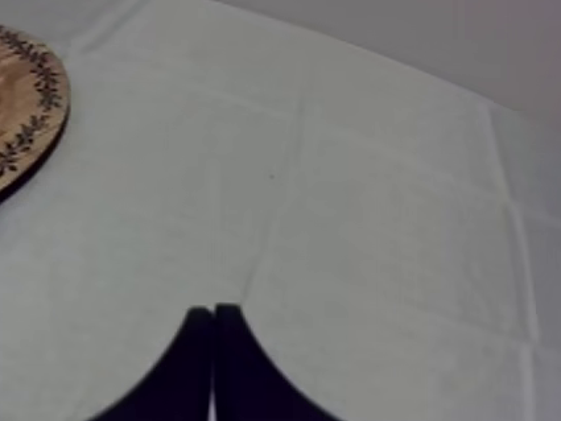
From the viewpoint of this photo, the surface at 16,177 is 314 millimetres away.
The vector from the surface at 5,386 to the surface at 156,107 has a length of 268 millimetres.
A straight line from the surface at 549,302 to the surface at 16,177 would be 431 millimetres long.
